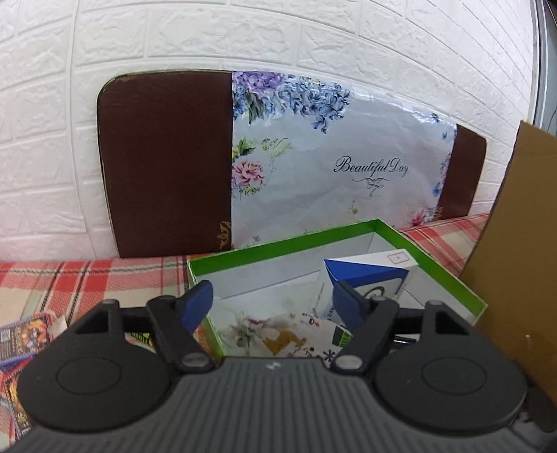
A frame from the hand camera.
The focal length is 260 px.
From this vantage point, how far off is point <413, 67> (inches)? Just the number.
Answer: 13.7
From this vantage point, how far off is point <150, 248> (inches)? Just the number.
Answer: 13.3
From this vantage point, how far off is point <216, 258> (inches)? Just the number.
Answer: 10.0
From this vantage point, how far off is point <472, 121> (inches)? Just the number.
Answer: 18.3
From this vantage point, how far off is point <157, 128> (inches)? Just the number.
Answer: 10.5
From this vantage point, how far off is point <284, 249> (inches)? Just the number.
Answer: 11.6
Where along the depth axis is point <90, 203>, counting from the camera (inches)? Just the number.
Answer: 11.5
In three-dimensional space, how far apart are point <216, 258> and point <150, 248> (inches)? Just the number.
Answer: 5.6
